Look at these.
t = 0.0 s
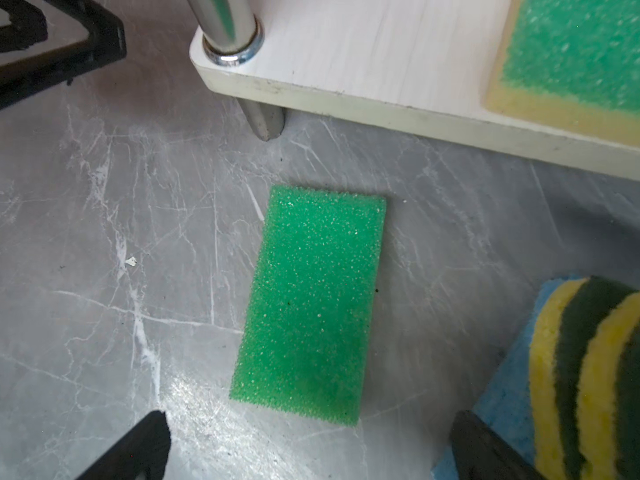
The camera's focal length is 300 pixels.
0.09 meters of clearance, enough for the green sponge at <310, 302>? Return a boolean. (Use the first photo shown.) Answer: True
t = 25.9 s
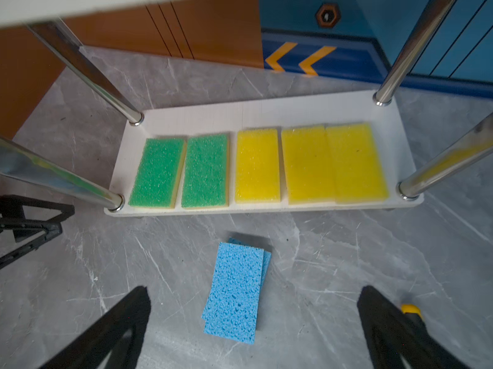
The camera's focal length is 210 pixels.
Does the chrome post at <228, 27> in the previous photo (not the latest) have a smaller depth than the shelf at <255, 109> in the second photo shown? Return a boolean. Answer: True
